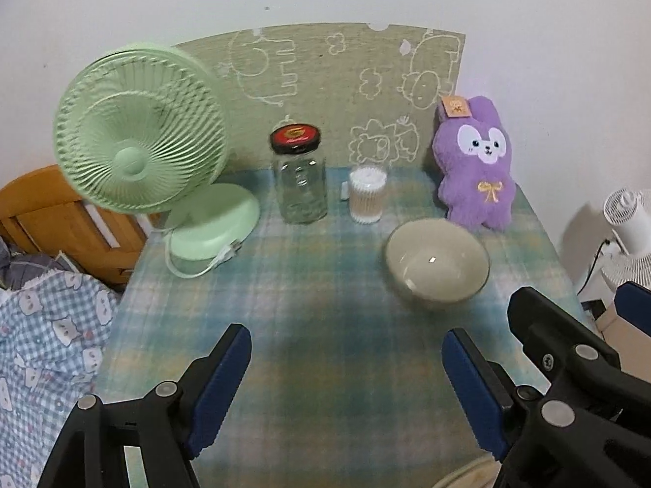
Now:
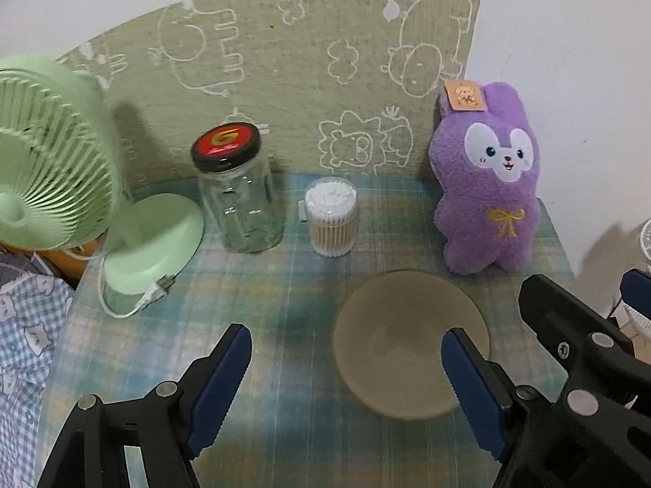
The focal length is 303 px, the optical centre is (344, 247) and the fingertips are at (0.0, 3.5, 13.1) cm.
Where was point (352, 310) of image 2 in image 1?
[391, 251]
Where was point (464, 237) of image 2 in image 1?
[461, 203]
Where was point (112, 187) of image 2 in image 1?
[222, 150]
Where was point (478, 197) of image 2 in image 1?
[469, 175]
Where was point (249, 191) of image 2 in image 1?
[310, 173]
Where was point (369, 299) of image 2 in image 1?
[406, 237]
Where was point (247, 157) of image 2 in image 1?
[313, 146]
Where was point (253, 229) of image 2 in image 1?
[311, 203]
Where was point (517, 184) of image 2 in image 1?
[496, 165]
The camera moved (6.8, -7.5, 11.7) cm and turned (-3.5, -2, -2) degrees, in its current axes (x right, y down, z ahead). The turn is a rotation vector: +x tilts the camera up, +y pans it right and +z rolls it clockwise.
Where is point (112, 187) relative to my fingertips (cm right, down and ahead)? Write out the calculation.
Match in image 1: (222, 150)
Lens distortion: too large to triangulate
Depth ≈ 19.5 cm
Right of the camera ≈ -19.4 cm
Down from the camera ≈ -5.0 cm
Offset = (right, down, depth) - fingertips = (-19.4, -5.0, 19.5) - (0.0, 3.5, 13.1) = (-19.4, -8.5, 6.4) cm
Between the fingers? no
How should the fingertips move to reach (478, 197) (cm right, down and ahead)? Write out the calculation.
Match in image 1: (469, 175)
Lens distortion: too large to triangulate
Depth ≈ 28.7 cm
Right of the camera ≈ 13.7 cm
Down from the camera ≈ -5.1 cm
Offset = (right, down, depth) - fingertips = (13.7, -5.1, 28.7) - (0.0, 3.5, 13.1) = (13.7, -8.6, 15.6) cm
Between the fingers? no
